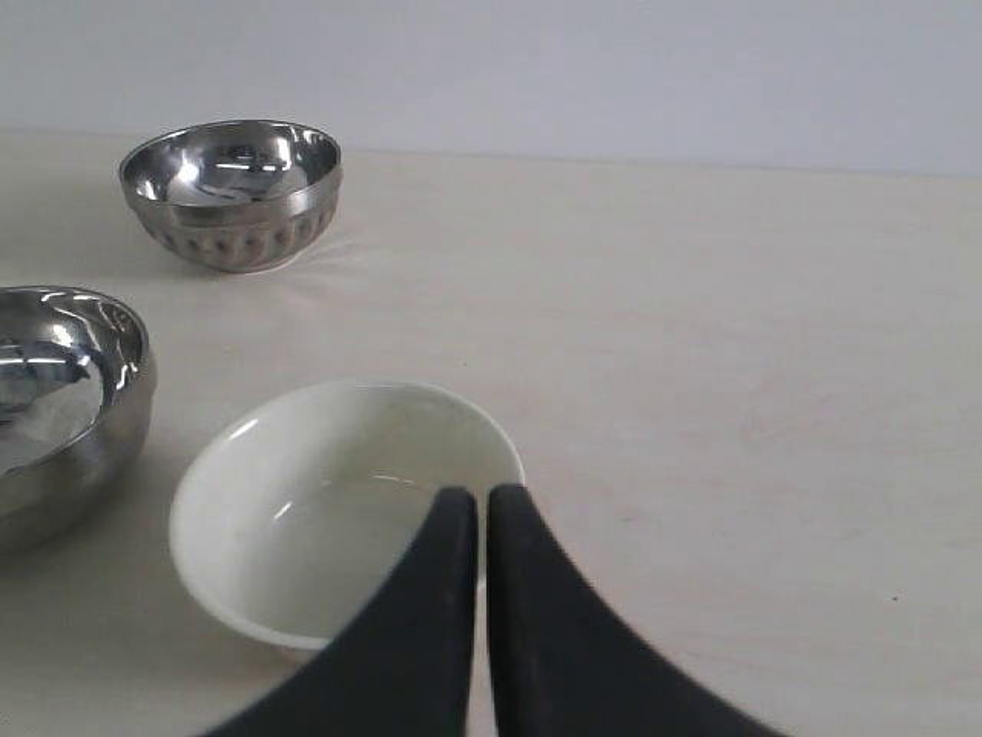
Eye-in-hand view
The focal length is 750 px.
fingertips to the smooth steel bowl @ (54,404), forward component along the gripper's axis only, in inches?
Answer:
Around 8.8 in to go.
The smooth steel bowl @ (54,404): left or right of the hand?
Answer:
Left, that's it.
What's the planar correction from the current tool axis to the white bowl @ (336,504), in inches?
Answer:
To center the white bowl @ (336,504) on the tool axis, the gripper moves 2.6 in to the left and 4.7 in down.
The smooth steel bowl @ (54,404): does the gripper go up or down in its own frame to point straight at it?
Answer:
In gripper coordinates, the vertical direction toward the smooth steel bowl @ (54,404) is down.
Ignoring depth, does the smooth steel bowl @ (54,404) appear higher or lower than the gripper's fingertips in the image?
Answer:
In the image, the smooth steel bowl @ (54,404) appears higher than the gripper's fingertips.
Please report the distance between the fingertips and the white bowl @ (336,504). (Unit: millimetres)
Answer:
The fingertips are 239 mm from the white bowl @ (336,504).
